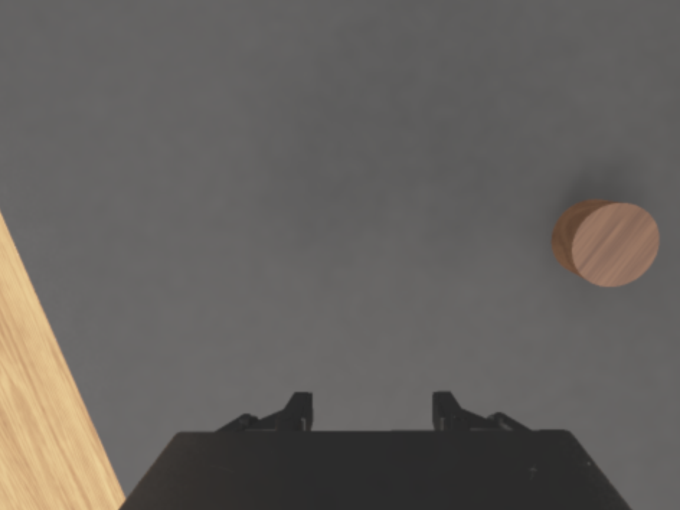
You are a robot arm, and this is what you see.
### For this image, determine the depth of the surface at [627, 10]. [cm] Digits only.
19.1

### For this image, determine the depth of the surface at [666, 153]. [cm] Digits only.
20.1

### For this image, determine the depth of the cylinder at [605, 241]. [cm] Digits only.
18.9

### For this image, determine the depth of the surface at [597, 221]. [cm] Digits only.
18.8

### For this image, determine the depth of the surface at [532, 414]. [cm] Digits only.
23.7

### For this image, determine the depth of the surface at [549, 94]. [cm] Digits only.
20.1

